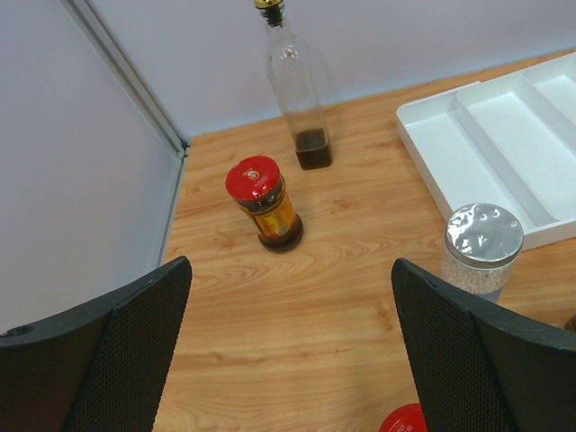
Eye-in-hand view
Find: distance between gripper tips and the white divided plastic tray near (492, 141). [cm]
44.6 cm
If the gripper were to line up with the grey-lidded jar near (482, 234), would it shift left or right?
Right
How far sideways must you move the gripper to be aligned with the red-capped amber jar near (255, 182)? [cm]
4.5 cm to the left
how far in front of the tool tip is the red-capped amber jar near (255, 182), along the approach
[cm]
21.3 cm
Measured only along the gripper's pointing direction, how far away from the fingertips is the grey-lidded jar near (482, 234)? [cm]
9.2 cm
